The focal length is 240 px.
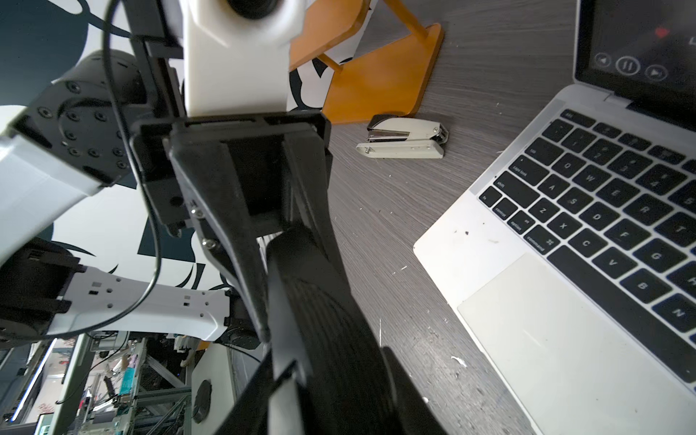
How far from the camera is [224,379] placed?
25.78 inches

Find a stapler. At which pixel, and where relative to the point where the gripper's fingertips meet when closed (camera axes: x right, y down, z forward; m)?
(404, 141), offset (0.098, -0.155, 0.251)

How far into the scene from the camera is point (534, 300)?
0.21 meters

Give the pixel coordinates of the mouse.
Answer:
[317,301]

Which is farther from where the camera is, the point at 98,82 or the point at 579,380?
the point at 579,380

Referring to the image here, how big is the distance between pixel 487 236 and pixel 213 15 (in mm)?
275

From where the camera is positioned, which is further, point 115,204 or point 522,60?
point 115,204

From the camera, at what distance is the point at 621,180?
7.39 inches

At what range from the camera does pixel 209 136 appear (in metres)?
0.10

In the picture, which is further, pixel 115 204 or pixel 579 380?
pixel 115 204

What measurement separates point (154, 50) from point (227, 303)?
345mm

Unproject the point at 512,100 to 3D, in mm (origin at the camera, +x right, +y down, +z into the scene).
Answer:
(197, -122, 269)

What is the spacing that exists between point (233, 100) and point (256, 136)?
2.2 cm

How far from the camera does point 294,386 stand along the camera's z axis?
60 millimetres

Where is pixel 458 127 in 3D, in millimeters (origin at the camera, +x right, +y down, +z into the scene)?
(158, -110, 312)

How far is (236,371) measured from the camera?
0.64 meters

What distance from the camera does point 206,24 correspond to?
7.4cm

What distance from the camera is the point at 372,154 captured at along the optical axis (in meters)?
0.42

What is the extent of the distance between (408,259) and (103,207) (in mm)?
656
